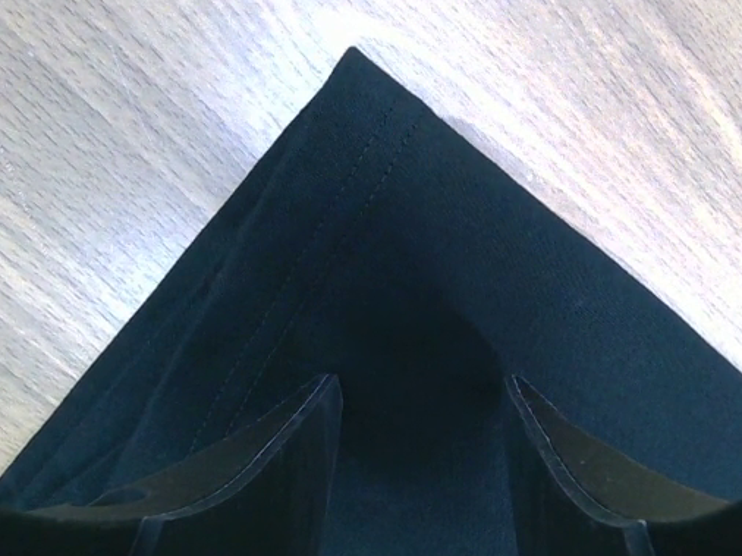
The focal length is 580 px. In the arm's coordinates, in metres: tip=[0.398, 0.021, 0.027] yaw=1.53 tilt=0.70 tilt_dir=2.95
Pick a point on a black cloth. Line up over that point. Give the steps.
Black cloth: at (376, 255)
Where the gripper would land: (415, 378)
Error right in the image ≈ -0.010 m
Error up in the image ≈ 0.034 m
Image right, in the arm's axes = (cos(yaw), sin(yaw)) = (cos(1.53), sin(1.53)) = (0.041, 0.999)
Image up, in the arm's axes = (-sin(yaw), cos(yaw)) = (-0.999, 0.041)
Move = error right × image right + error up × image up = -0.010 × (0.041, 0.999) + 0.034 × (-0.999, 0.041) = (-0.034, -0.009) m
Target = tip + move = (0.398, 0.021) + (-0.034, -0.009) = (0.364, 0.012) m
Distance to move = √((-0.034)² + (-0.009)²) = 0.035 m
Lined up to begin with (within 0.02 m)? 0.035 ≥ 0.02, so no
